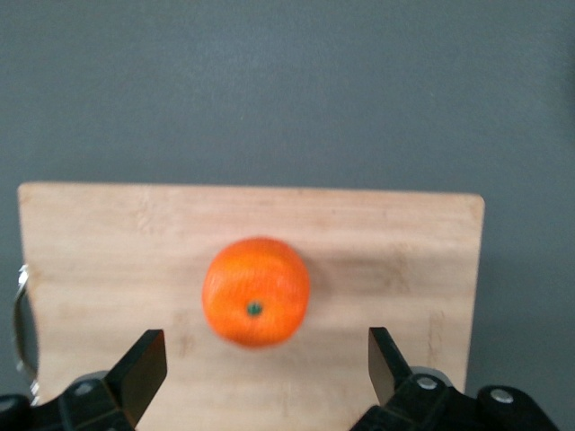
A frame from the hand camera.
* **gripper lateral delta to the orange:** 9mm left
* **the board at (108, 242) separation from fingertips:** 157mm
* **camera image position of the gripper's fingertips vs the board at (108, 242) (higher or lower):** lower
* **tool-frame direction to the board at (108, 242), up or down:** up
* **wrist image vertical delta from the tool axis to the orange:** 18mm up
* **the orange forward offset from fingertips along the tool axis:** 35mm
